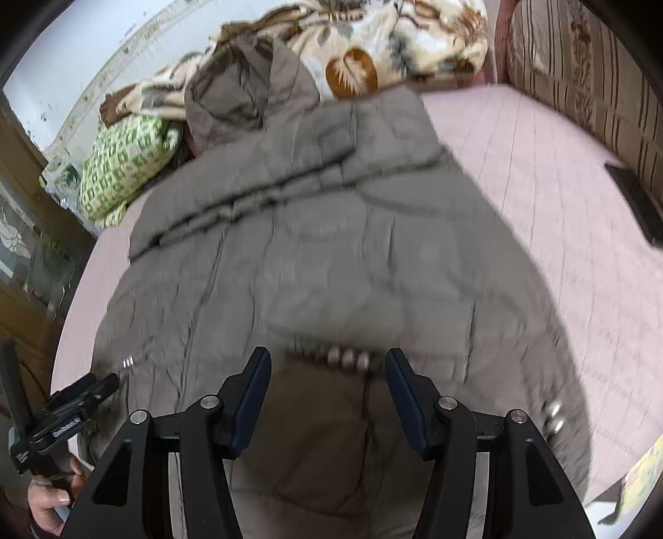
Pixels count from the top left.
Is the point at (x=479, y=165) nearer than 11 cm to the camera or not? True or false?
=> False.
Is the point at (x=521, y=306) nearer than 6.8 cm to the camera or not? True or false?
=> False.
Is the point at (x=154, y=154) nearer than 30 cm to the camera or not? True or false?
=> False.
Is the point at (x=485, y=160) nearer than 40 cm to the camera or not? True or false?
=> True.
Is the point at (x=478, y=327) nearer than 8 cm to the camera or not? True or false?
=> False.
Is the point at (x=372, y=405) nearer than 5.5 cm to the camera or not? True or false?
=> False.
